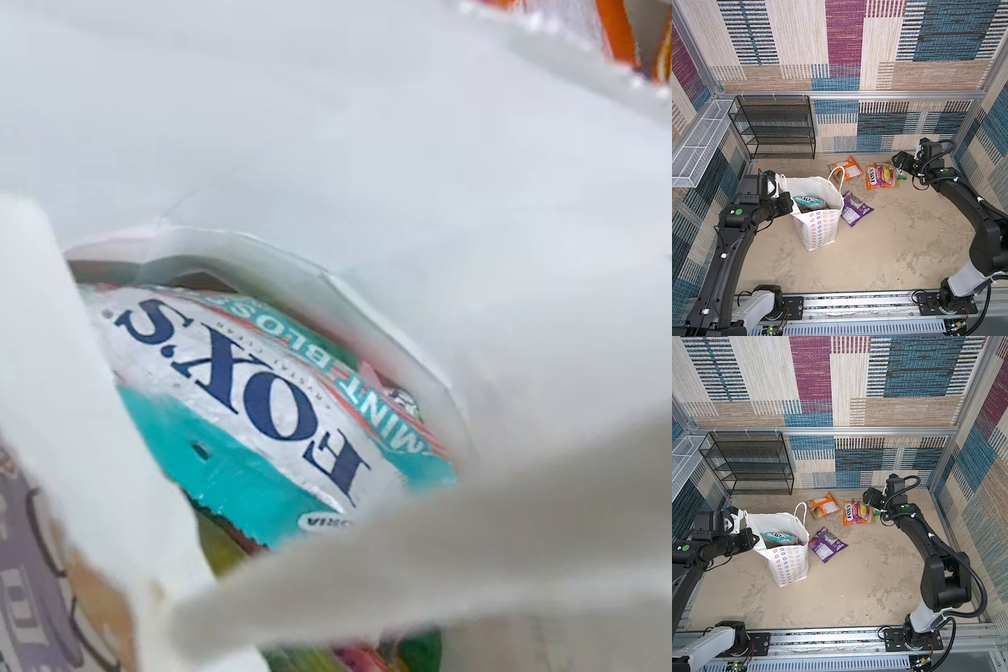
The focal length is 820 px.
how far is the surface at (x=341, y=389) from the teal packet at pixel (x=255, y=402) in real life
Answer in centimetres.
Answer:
2.5 cm.
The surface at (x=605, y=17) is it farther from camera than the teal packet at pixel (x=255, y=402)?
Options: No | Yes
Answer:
Yes
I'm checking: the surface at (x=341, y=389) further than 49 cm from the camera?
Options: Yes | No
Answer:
No
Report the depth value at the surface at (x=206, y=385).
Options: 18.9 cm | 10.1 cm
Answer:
18.9 cm
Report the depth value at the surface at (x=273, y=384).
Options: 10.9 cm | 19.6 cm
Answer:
19.6 cm
